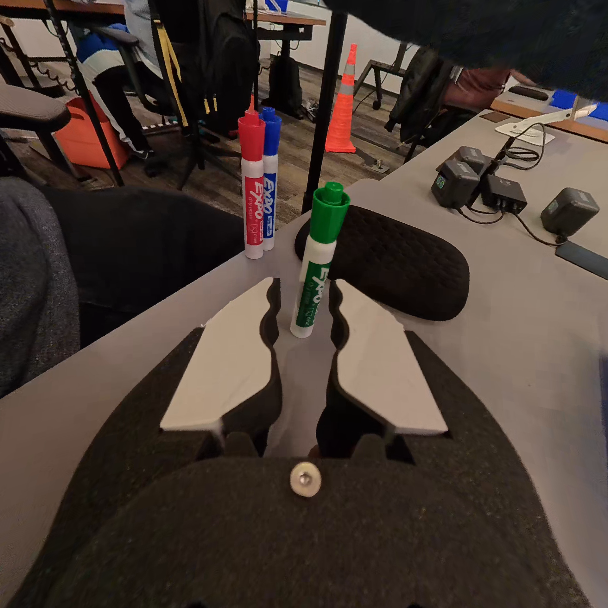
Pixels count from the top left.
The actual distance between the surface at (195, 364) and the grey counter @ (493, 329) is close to 10.6 in.
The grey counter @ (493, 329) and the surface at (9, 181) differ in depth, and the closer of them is the grey counter @ (493, 329).
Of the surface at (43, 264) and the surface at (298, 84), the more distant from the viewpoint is the surface at (298, 84).
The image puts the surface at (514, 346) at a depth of 9.2 in.
